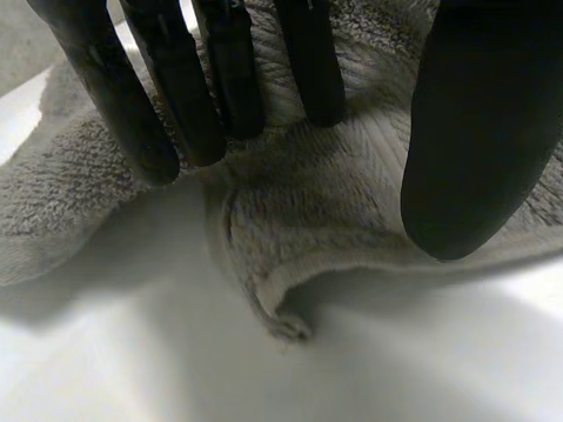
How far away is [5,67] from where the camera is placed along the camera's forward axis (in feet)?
1.95

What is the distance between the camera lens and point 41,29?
606mm

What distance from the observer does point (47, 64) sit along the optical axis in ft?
2.04

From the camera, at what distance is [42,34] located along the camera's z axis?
0.61 meters
